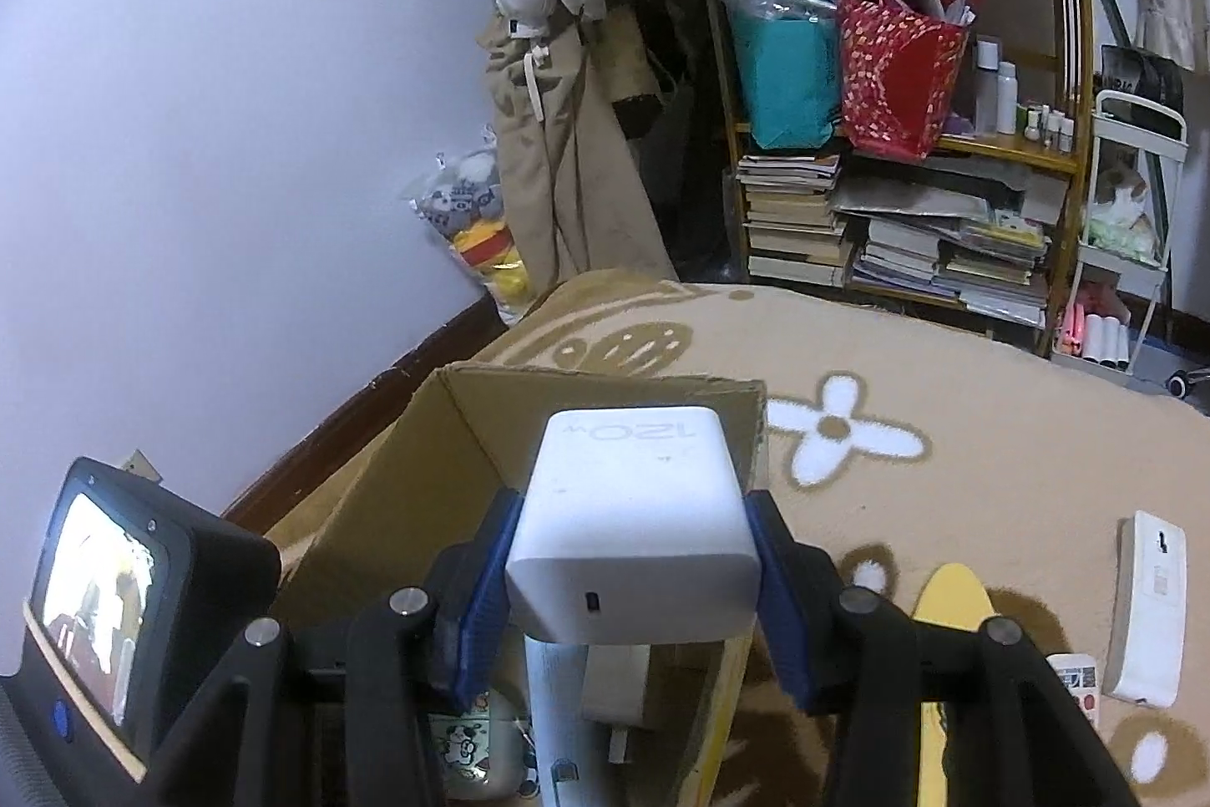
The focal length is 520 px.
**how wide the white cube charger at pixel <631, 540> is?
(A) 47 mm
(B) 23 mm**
A

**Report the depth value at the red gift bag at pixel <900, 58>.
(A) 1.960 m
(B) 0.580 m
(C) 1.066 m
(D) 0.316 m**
B

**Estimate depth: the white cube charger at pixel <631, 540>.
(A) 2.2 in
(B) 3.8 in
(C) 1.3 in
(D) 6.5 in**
B

